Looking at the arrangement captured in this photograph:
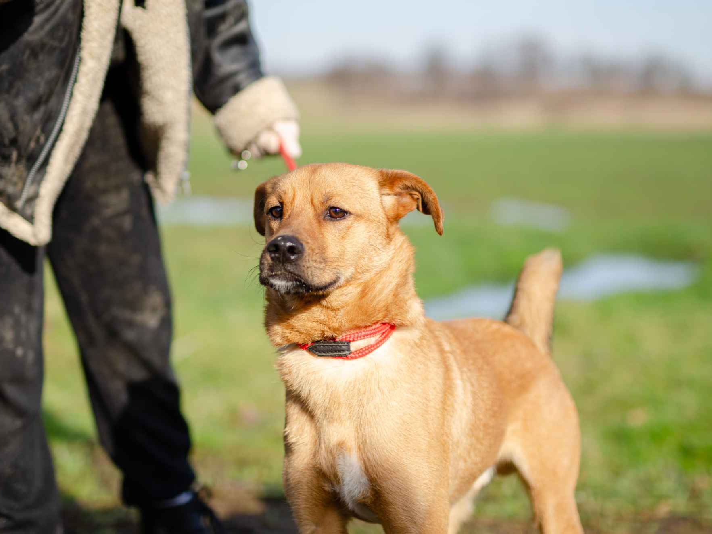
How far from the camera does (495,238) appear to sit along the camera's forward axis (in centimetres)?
1389

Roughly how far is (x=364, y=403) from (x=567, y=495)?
47.4 inches

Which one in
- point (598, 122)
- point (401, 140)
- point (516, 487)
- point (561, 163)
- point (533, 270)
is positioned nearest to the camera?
point (533, 270)

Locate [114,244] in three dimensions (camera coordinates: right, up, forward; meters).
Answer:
(-1.06, 0.10, 3.23)

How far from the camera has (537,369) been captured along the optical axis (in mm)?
3348

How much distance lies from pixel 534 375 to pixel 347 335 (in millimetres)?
1043

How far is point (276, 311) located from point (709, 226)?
1541cm

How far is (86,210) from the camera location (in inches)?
124

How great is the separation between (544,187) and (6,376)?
23.0 m

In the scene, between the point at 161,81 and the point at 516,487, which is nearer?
the point at 161,81

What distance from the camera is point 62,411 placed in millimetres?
5906

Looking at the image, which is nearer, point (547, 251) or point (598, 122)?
point (547, 251)

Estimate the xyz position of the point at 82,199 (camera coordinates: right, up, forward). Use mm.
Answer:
(-1173, 291, 3148)

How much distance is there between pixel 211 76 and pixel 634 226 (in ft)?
47.3

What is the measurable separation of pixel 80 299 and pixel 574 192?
21247 mm

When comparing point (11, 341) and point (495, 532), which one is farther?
point (495, 532)

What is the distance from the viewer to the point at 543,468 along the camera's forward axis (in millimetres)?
3213

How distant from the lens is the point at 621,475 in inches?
189

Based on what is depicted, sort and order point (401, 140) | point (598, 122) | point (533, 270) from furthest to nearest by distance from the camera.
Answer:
point (598, 122)
point (401, 140)
point (533, 270)

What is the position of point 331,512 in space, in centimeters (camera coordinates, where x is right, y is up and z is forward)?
(-9, -88, 266)

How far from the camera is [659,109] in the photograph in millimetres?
66398

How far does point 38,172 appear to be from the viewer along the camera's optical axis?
8.88 ft

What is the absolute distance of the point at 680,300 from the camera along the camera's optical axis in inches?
383
